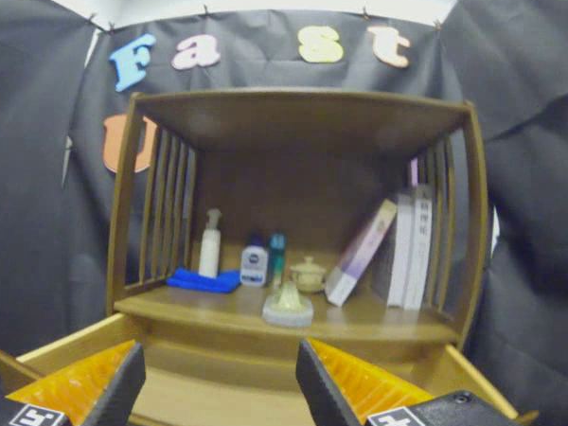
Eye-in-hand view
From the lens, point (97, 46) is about 1163 mm away.
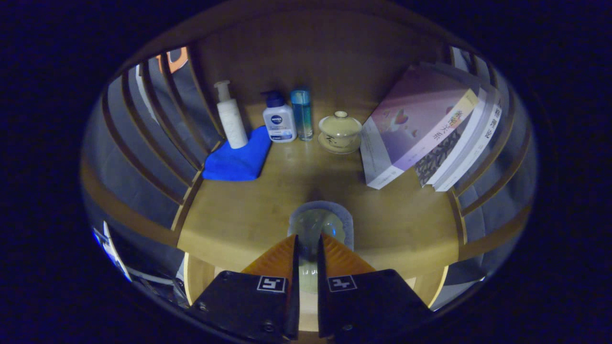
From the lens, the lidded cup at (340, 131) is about 262 mm away.
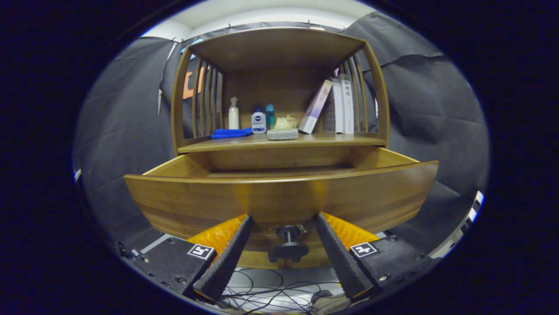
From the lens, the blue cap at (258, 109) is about 556 mm away.
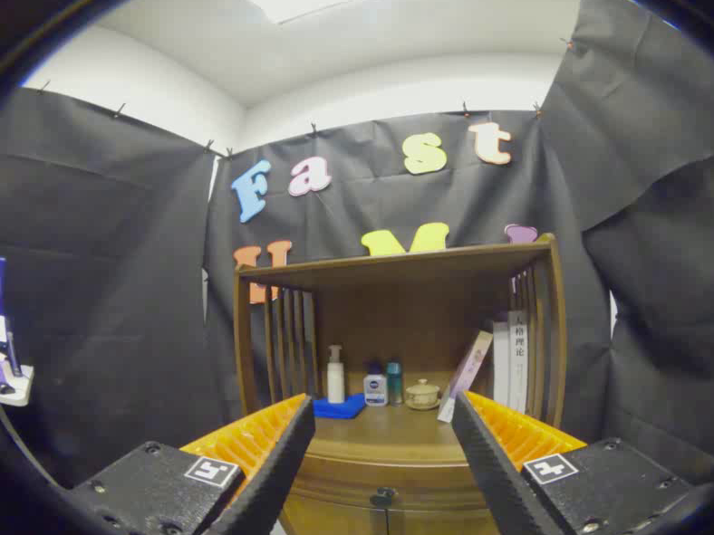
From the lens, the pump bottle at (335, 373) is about 724 mm away.
